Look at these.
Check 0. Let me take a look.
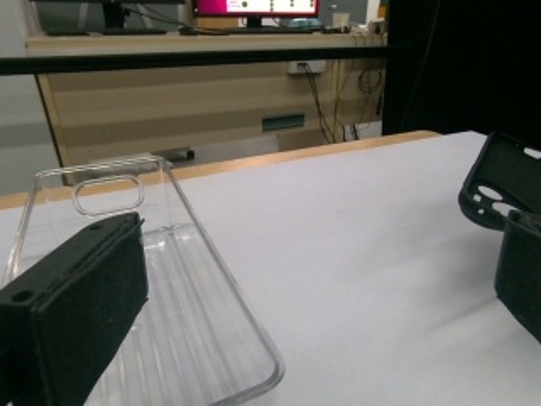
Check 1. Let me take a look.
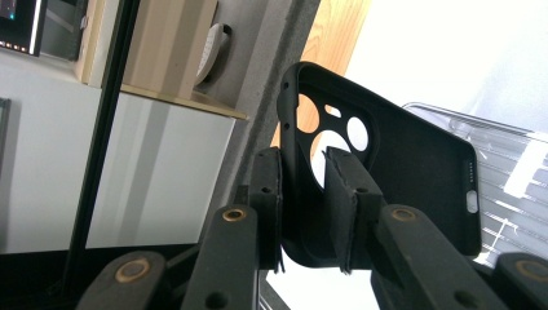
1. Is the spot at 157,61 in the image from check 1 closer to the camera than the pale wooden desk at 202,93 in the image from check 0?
yes
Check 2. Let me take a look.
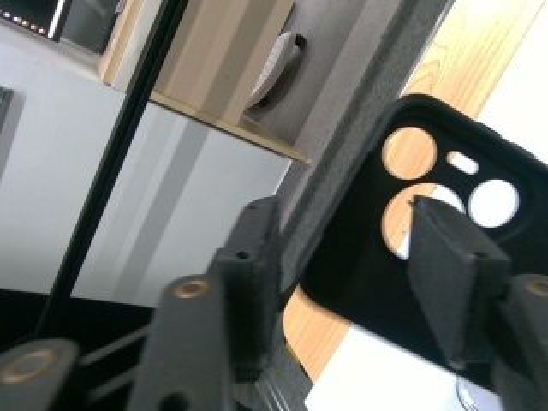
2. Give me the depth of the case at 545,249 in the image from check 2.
0.12m
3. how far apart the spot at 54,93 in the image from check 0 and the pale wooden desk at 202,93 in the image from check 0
0.51m
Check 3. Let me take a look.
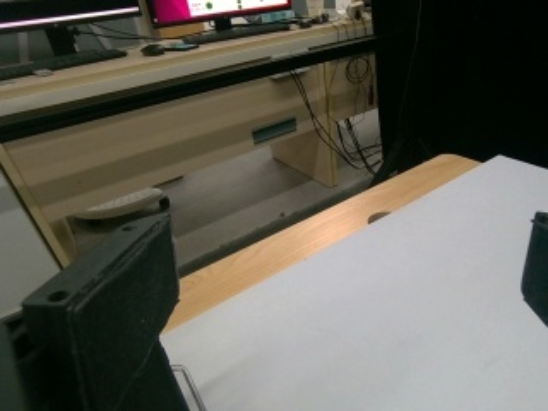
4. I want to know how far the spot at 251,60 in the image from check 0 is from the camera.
1.17m
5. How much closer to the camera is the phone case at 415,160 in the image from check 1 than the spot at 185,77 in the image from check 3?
0.96m
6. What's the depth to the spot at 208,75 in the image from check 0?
1.44m
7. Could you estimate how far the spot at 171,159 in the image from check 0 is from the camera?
2.20m
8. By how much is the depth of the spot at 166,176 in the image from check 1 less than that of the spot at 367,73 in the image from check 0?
0.39m
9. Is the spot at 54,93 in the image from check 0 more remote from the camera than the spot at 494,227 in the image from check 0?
yes
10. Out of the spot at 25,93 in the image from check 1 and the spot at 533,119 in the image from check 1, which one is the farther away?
the spot at 25,93 in the image from check 1
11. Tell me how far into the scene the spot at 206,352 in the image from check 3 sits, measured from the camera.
0.35m
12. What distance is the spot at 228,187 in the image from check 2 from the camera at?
1.35m
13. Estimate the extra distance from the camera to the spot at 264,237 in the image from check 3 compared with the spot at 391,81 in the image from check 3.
0.21m
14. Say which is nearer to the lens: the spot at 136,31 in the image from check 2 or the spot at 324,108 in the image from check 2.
the spot at 136,31 in the image from check 2
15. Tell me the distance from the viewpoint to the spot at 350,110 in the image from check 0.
1.75m
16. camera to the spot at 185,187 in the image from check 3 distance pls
2.08m
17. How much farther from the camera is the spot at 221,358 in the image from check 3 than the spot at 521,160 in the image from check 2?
0.23m
